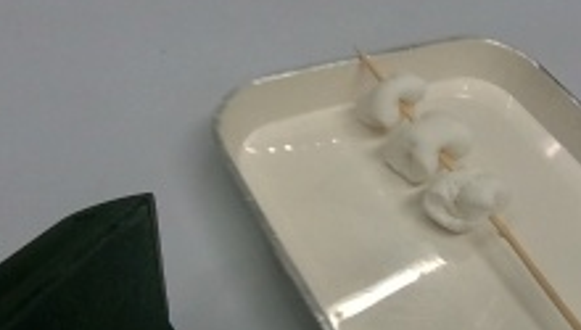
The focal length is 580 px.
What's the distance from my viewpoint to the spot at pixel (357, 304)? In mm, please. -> 177 mm.
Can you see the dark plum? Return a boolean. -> False
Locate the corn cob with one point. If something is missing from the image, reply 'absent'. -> absent
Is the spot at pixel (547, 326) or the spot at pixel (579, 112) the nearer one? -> The spot at pixel (547, 326).
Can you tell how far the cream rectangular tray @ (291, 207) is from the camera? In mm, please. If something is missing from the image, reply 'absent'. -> 201 mm.
